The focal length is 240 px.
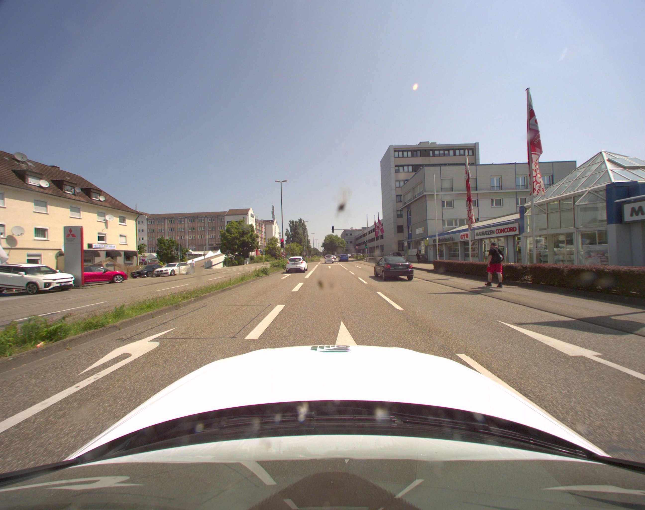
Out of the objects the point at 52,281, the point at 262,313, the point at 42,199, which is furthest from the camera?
the point at 42,199

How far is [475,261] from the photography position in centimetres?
1351

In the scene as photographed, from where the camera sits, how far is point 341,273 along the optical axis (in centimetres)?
1941

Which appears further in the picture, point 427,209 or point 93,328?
point 427,209

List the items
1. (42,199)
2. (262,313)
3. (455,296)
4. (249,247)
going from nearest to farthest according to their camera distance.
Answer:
(262,313)
(455,296)
(42,199)
(249,247)

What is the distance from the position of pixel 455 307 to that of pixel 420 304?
909 millimetres

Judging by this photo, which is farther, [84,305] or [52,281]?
[52,281]

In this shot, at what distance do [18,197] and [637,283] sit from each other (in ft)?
140

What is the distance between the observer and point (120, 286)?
1666 cm

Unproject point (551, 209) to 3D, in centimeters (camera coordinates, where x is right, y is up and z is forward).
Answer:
(1468, 285, 1582)

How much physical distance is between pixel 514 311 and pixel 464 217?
3418 cm

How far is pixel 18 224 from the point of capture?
23.7 m

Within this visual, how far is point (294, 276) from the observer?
18.0 meters

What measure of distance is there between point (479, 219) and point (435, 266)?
24.3 m

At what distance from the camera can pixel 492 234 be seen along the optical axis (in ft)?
69.9

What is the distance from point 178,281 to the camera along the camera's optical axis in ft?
62.7

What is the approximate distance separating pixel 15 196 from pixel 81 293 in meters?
20.4

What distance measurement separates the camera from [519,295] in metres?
7.81

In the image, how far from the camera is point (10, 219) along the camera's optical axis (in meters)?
23.1

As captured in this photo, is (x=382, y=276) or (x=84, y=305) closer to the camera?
(x=84, y=305)

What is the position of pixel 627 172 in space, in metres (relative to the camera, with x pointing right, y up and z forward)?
(16.36, 4.35, 13.15)

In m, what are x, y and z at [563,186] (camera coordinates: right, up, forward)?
(16.33, 4.55, 16.69)

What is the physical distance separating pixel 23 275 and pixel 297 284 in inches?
663
